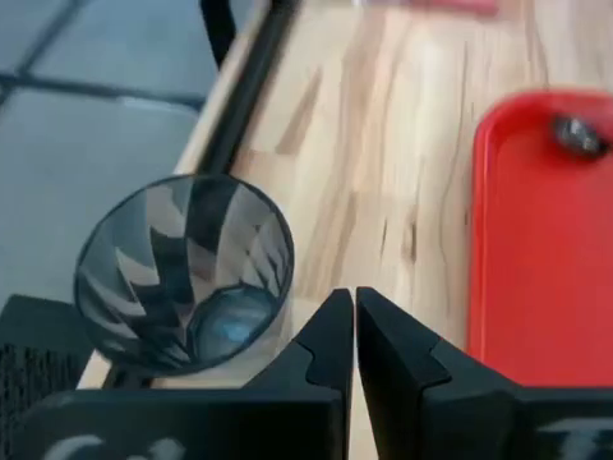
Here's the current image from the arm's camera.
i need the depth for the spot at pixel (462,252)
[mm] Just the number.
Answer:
274
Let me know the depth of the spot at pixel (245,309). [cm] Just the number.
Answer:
24.7
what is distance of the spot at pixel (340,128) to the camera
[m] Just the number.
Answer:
0.330
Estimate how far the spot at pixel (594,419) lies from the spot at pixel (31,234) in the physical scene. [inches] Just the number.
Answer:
58.2
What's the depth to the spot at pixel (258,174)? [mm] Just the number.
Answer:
313
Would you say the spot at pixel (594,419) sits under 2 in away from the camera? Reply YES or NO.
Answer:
YES
